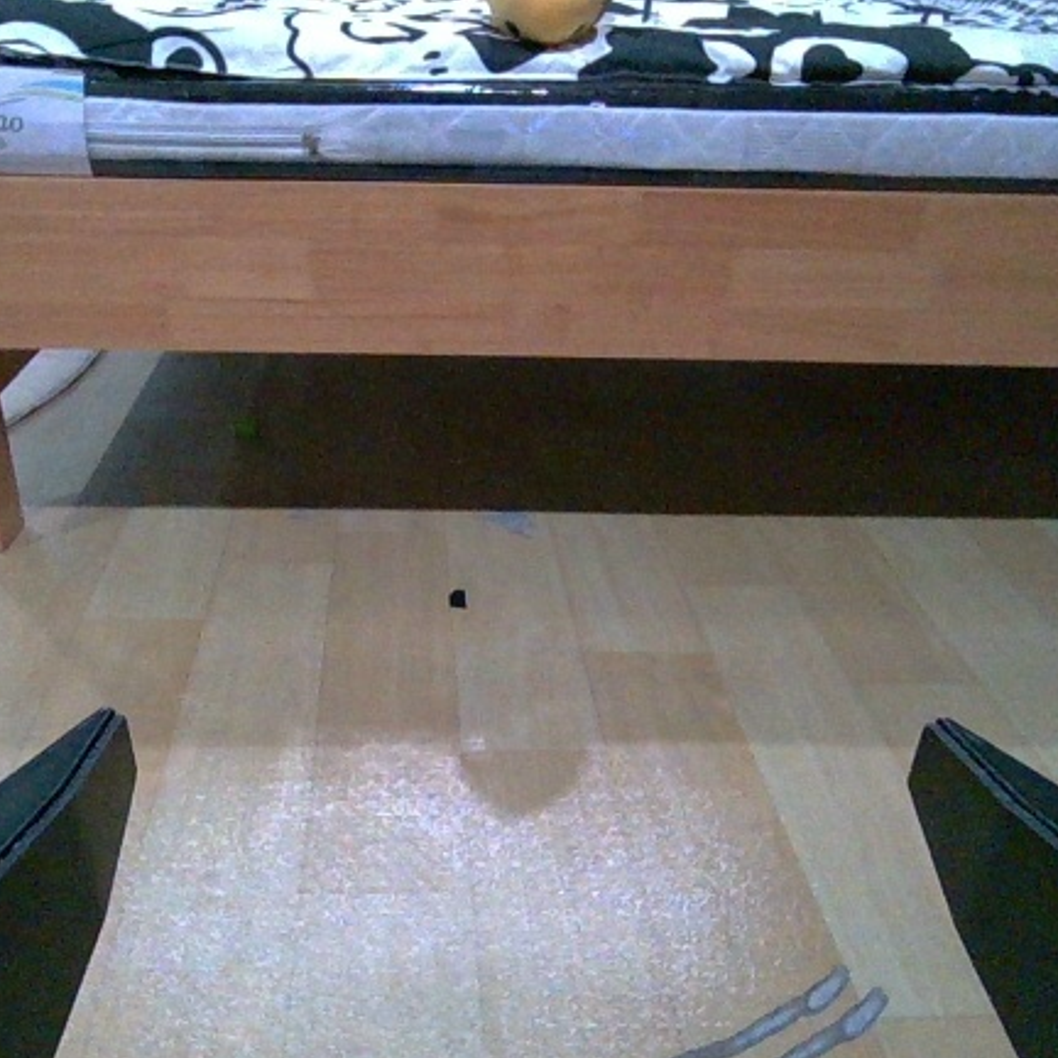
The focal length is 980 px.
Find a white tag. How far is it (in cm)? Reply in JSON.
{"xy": [20, 123], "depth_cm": 84.4}
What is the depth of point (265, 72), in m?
0.853
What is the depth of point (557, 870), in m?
0.733
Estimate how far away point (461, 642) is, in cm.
97.2
